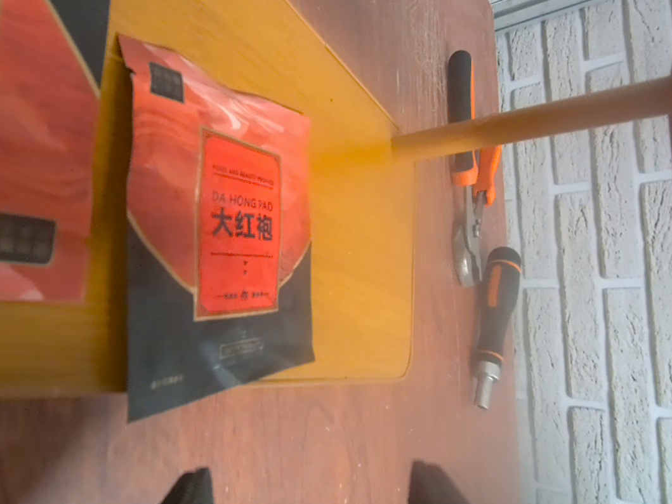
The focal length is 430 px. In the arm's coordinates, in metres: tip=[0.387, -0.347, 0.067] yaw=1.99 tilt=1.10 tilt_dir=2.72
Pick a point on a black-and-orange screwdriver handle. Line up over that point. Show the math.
Black-and-orange screwdriver handle: at (504, 264)
Where the gripper would land: (171, 445)
Error right in the image ≈ 0.359 m
Error up in the image ≈ 0.080 m
Image right, in the arm's axes = (cos(yaw), sin(yaw)) = (cos(1.99), sin(1.99)) = (-0.407, 0.913)
Image up, in the arm's axes = (-sin(yaw), cos(yaw)) = (-0.913, -0.407)
Move = error right × image right + error up × image up = 0.359 × (-0.407, 0.913) + 0.080 × (-0.913, -0.407) = (-0.219, 0.295) m
New position = tip + move = (0.387, -0.347) + (-0.219, 0.295) = (0.168, -0.052) m
Length of the move = √((-0.219)² + 0.295²) = 0.367 m
Lined up to begin with (within 0.02 m)? 0.367 ≥ 0.02, so no
